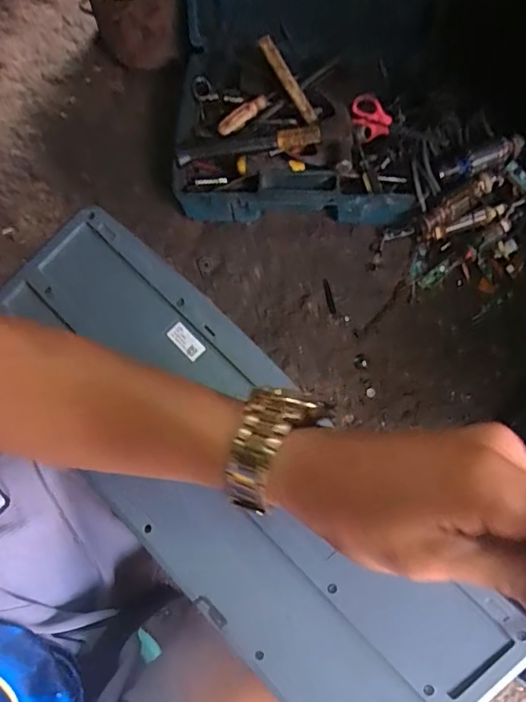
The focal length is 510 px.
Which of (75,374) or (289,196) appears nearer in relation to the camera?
(75,374)

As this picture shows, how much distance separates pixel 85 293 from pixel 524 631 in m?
0.375

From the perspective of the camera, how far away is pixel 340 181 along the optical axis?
96.1cm

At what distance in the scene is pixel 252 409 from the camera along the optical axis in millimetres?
248

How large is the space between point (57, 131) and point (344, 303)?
0.687 m

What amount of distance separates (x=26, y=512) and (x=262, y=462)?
24.4 centimetres

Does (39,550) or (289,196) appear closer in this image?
(39,550)

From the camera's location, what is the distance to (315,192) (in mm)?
951

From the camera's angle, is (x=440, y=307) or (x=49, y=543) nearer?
(x=49, y=543)

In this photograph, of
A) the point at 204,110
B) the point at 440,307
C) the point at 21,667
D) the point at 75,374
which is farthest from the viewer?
the point at 204,110

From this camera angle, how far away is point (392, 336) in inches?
34.79

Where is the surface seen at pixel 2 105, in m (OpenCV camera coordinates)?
(-0.481, -0.418, 1.087)

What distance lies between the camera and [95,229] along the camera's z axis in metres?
0.418

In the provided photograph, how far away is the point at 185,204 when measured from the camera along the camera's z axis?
0.941m

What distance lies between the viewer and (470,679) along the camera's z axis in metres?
0.269

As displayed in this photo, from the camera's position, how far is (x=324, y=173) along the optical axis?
37.13 inches

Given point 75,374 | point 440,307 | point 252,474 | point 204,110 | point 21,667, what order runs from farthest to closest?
point 204,110 > point 440,307 > point 21,667 > point 75,374 > point 252,474

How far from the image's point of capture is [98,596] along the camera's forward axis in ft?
1.567

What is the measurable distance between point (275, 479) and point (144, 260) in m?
0.231

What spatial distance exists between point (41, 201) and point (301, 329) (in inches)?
19.82

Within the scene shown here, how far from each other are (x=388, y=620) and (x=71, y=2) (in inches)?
50.07

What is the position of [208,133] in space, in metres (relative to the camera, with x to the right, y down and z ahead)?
(-0.097, -0.342, 1.011)

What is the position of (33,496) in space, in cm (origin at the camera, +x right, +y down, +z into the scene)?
(-17.7, 11.3, 37.3)
